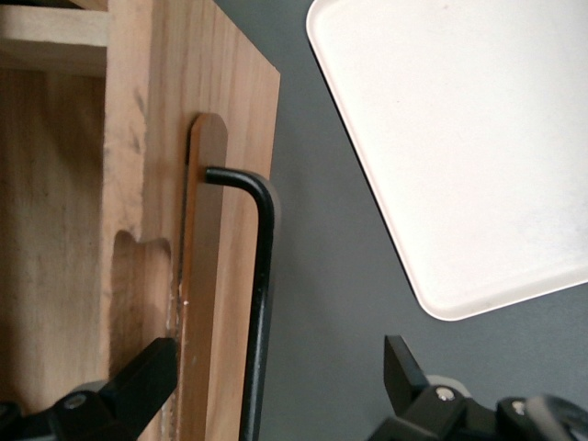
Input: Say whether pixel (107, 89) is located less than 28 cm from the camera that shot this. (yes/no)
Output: yes
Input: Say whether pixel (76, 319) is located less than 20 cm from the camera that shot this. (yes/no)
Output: no
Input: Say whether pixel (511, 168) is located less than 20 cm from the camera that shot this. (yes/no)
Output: no
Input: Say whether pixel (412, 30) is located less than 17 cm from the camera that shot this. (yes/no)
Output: no
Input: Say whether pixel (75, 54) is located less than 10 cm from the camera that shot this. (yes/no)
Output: no
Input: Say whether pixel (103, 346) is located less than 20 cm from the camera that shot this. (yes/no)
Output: yes
